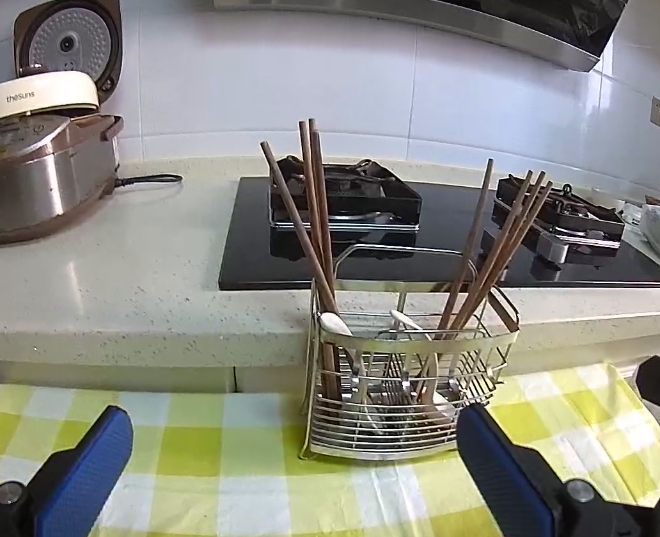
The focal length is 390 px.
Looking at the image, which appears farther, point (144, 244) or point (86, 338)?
point (144, 244)

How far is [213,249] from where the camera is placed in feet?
1.56

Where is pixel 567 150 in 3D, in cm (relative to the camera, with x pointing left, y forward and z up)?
(-68.3, 94.8, 34.7)

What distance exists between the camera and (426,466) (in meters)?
0.32

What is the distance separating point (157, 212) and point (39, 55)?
1.605ft

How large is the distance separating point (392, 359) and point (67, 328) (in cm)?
29.0

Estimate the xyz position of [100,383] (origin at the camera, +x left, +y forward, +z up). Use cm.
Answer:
(24.1, 35.3, -11.8)

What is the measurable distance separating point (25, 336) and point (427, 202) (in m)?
0.65

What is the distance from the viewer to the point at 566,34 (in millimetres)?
675

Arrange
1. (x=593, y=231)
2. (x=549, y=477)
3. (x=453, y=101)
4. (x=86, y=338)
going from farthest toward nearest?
(x=453, y=101), (x=593, y=231), (x=86, y=338), (x=549, y=477)

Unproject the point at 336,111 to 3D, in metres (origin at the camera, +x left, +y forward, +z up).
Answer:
(-0.020, 0.831, 0.350)

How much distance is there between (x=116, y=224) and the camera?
0.55 metres

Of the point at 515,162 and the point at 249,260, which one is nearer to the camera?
the point at 249,260

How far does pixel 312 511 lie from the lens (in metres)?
0.27

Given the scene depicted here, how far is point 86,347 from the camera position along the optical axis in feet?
1.01

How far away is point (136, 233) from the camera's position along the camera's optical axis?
0.51m

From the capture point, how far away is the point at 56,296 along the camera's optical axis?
354 millimetres

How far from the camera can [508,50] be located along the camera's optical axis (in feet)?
2.64

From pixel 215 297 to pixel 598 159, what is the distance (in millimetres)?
1175

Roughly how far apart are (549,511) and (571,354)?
466 millimetres

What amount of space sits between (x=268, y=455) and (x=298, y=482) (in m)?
0.04

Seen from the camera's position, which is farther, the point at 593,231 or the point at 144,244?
the point at 593,231

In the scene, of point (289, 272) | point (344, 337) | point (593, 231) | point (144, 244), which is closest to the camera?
point (344, 337)
